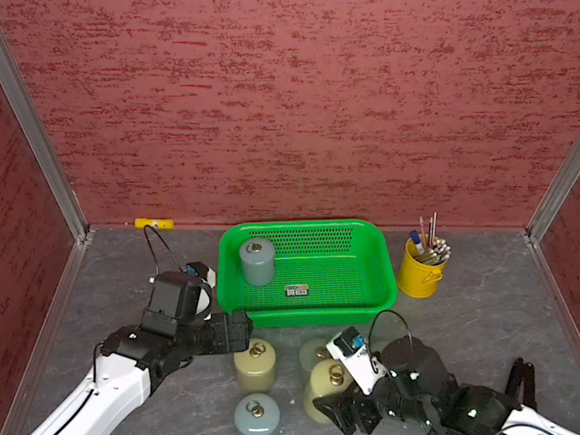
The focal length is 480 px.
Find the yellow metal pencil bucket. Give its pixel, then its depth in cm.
(419, 279), 104.8 cm
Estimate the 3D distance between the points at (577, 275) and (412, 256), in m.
0.42
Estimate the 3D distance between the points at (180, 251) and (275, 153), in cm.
34.0
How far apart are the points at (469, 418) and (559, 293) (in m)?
0.77
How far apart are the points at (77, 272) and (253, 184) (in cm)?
48.1
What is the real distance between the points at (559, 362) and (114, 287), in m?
1.00
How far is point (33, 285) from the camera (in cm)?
105.7
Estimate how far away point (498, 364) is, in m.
0.99
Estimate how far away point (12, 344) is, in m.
0.99
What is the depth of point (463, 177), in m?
1.15
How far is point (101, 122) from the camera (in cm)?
103.3
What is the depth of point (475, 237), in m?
1.23
